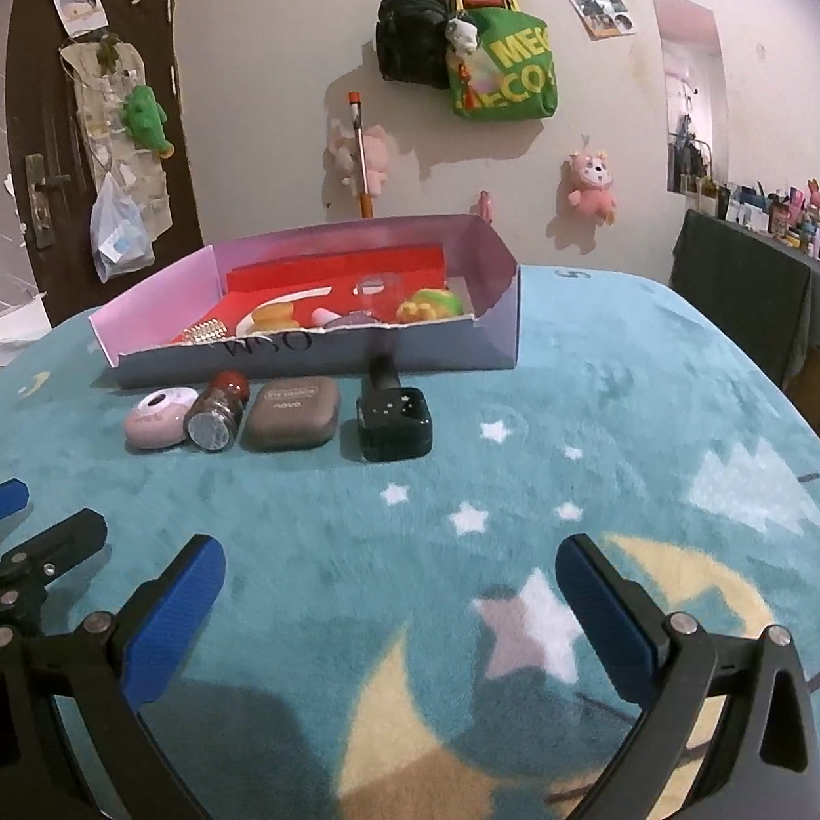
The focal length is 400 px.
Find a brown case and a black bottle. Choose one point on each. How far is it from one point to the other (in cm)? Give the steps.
Brown case: at (291, 414), depth ≈ 19.9 cm
Black bottle: at (393, 414), depth ≈ 18.6 cm
Gap in the image plane ≈ 5.1 cm
Depth gap = 19.9 - 18.6 = 1.3 cm
Straight-line distance = √(gap in the image plane² + depth gap²) = √(5.1² + 1.3²) = 5.3 cm
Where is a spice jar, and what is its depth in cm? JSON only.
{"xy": [218, 412], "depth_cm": 19.7}
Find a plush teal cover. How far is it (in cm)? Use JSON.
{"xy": [618, 427], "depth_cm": 19.0}
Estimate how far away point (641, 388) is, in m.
0.217
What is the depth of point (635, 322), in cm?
29.6
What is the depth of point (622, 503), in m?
0.150
